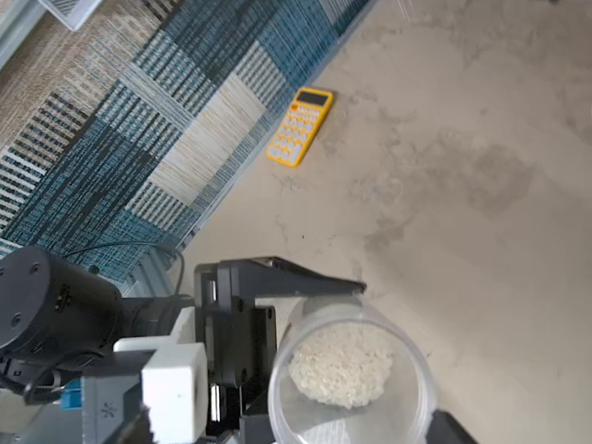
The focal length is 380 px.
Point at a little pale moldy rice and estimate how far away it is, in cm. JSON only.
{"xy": [358, 375], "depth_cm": 15.6}
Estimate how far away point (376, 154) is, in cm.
57.4
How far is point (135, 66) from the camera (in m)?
0.619
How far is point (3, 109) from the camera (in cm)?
55.2
